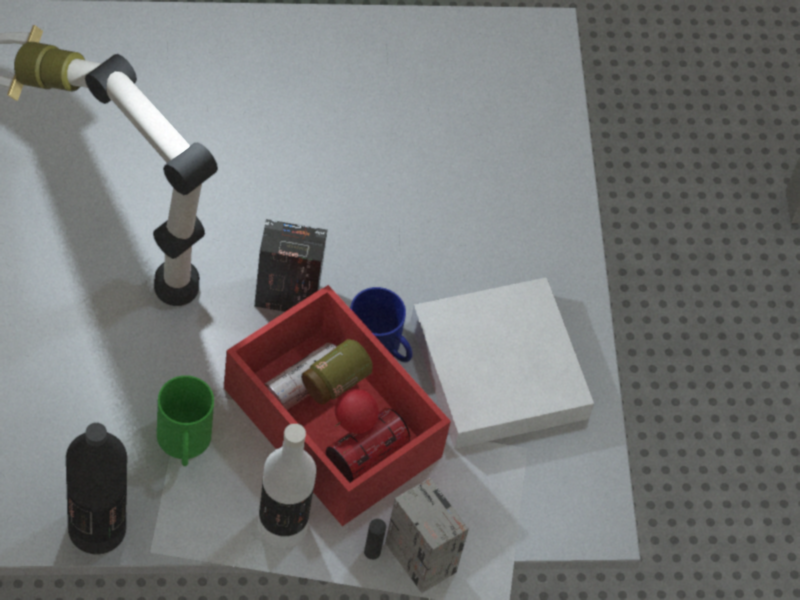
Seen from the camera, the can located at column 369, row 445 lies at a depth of 3.82 m.
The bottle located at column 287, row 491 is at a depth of 3.63 m.
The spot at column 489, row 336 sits 3.96 m from the camera.
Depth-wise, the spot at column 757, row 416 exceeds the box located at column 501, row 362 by 1.08 m.
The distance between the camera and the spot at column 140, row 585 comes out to 4.69 m.
